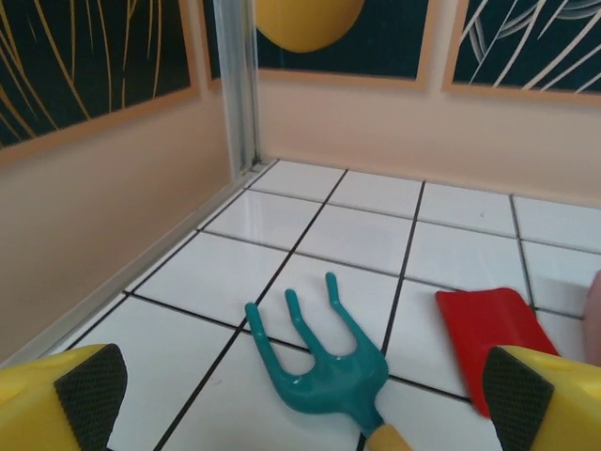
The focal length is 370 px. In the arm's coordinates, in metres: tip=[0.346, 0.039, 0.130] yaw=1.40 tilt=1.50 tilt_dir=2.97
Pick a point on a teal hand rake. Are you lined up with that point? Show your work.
Teal hand rake: pixel (343, 384)
Where the gripper would land if it went straight down: below the picture
Error right in the picture ≈ 0.025 m
Error up in the picture ≈ 0.076 m
Picture right, in the arm's axes = (cos(yaw), sin(yaw)) = (cos(1.40), sin(1.40)) = (0.170, 0.985)
Picture up, in the arm's axes = (-sin(yaw), cos(yaw)) = (-0.985, 0.170)
Move = error right × picture right + error up × picture up = 0.025 × (0.170, 0.985) + 0.076 × (-0.985, 0.170) = (-0.071, 0.038) m
New position = tip + move = (0.346, 0.039) + (-0.071, 0.038) = (0.275, 0.077) m
Length of the move = √((-0.071)² + 0.038²) = 0.081 m
Lined up (within 0.02 m)? 0.081 ≥ 0.02, so no
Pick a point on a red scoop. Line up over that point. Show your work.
Red scoop: pixel (483, 319)
Where the gripper would land if it went straight down: below the picture
Error right in the picture ≈ 0.124 m
Error up in the picture ≈ 0.121 m
Picture right, in the arm's axes = (cos(yaw), sin(yaw)) = (cos(1.40), sin(1.40)) = (0.170, 0.985)
Picture up, in the arm's axes = (-sin(yaw), cos(yaw)) = (-0.985, 0.170)
Move = error right × picture right + error up × picture up = 0.124 × (0.170, 0.985) + 0.121 × (-0.985, 0.170) = (-0.098, 0.143) m
New position = tip + move = (0.346, 0.039) + (-0.098, 0.143) = (0.248, 0.182) m
Length of the move = √((-0.098)² + 0.143²) = 0.173 m
Lined up to begin with (within 0.02 m)? 0.173 ≥ 0.02, so no
